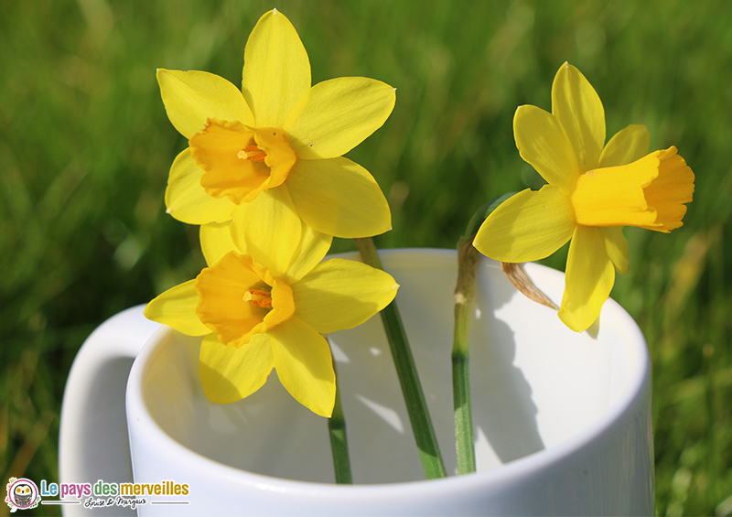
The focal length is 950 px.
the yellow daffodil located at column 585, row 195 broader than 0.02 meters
Yep
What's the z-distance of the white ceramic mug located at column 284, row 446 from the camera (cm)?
17.2 centimeters
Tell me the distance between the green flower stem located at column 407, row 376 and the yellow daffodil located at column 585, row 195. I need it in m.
0.042 meters
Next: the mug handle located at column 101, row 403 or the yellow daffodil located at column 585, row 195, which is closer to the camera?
The yellow daffodil
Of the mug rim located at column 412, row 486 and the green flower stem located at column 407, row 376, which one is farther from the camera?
The green flower stem
